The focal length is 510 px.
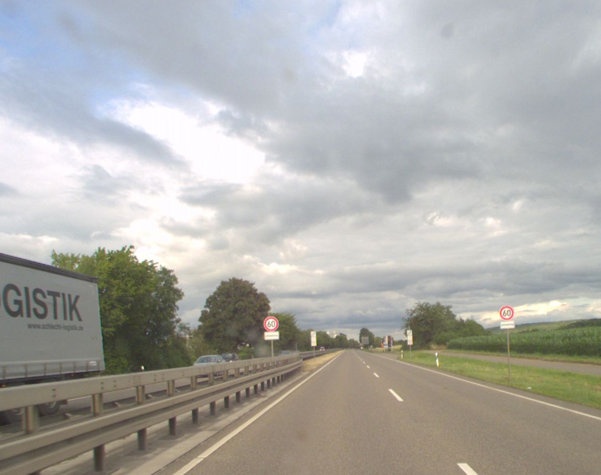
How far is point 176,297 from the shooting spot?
5058 centimetres

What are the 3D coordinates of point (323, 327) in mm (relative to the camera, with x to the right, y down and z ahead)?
(2791, 10368, 59407)

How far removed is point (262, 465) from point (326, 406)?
21.2ft

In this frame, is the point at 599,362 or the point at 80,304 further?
the point at 599,362

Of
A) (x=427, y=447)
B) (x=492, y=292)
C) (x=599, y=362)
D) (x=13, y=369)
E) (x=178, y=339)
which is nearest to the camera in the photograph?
(x=427, y=447)

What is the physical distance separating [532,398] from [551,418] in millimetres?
3675

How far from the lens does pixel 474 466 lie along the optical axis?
5.84m

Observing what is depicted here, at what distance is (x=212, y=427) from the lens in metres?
9.80

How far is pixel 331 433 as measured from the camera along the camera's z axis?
8.45 m

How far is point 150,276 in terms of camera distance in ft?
141

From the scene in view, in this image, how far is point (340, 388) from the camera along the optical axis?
18061 mm

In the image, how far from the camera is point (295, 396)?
50.4 ft

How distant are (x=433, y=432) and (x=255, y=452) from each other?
10.5ft

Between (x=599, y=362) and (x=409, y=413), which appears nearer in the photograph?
(x=409, y=413)

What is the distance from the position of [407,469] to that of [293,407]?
7.05 meters

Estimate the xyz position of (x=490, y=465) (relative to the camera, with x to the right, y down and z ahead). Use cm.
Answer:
(237, 276, 583)

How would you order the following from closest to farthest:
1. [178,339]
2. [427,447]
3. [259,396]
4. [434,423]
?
[427,447] → [434,423] → [259,396] → [178,339]

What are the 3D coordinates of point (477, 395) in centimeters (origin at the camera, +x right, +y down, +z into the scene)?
(531, 458, 1442)

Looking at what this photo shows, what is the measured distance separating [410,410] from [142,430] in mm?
6373

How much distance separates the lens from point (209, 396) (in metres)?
9.79

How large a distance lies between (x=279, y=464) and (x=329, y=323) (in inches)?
2126

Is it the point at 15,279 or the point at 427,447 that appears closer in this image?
the point at 427,447

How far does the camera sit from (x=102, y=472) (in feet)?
20.3
